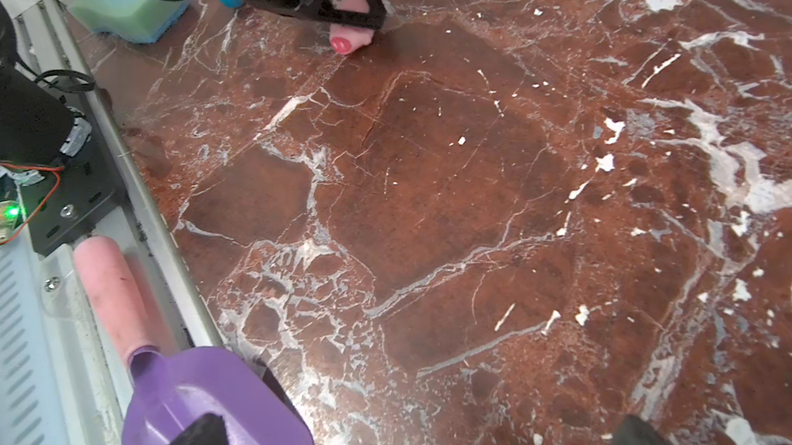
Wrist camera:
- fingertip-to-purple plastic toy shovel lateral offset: left by 10.1 cm
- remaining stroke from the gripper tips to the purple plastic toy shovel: 7.9 cm
